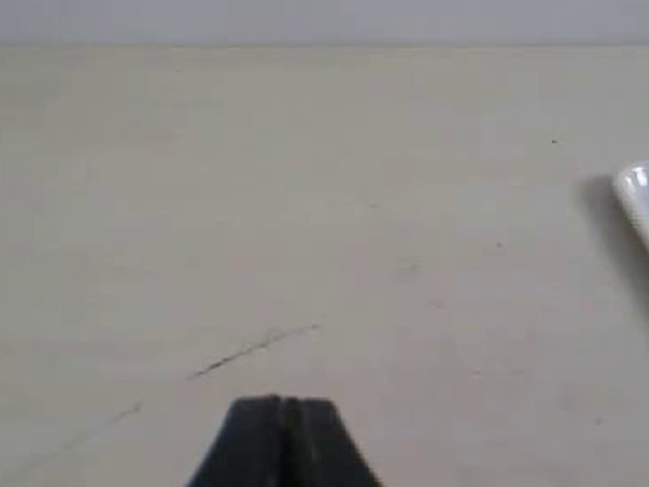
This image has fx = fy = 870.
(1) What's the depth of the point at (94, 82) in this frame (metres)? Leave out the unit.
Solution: 0.607
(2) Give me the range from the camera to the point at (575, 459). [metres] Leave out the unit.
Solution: 0.344
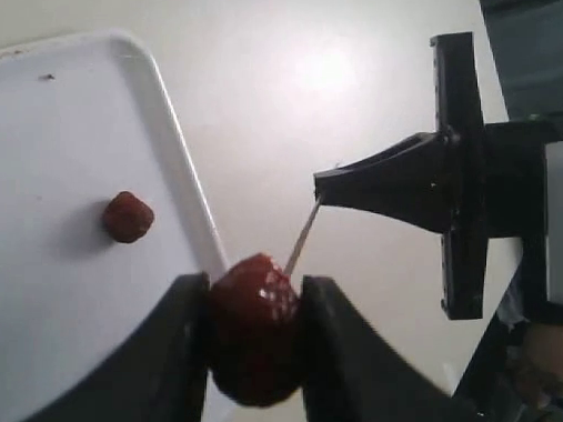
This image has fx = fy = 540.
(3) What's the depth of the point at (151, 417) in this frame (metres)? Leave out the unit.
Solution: 0.068
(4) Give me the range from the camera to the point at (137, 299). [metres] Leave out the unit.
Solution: 0.338
